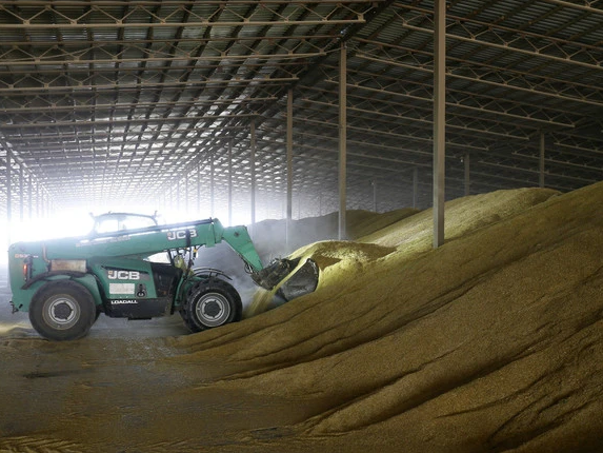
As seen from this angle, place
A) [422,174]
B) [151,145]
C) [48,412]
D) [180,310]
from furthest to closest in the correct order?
[422,174] → [151,145] → [180,310] → [48,412]

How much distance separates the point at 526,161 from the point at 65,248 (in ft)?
101

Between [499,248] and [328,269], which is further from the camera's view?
[328,269]

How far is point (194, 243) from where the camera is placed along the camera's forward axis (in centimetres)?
1396

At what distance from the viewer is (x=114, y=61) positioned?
63.6 ft

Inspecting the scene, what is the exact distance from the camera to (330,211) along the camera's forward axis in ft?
190

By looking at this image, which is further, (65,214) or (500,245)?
(65,214)

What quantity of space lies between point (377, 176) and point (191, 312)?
113 feet

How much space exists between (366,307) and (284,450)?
491 centimetres

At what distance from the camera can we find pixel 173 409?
7536 mm

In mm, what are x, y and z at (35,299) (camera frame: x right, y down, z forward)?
(-5323, 1465, 12925)

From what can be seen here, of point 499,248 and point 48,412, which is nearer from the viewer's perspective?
point 48,412

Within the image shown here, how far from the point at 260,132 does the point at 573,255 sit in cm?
2856

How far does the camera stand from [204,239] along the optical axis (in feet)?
45.6

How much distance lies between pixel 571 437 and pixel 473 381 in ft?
4.64

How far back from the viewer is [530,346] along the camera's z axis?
701cm

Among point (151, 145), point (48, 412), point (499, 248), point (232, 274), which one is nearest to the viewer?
point (48, 412)

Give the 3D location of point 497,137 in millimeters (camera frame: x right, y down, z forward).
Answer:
(10258, -4662, 32534)

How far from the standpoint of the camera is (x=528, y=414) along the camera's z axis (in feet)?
19.1

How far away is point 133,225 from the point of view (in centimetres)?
1477

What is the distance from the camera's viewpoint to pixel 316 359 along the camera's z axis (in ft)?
29.4

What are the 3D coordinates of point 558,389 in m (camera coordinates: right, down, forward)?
(2.49, 1.58, 5.99)

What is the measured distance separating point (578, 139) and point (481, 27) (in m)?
16.0
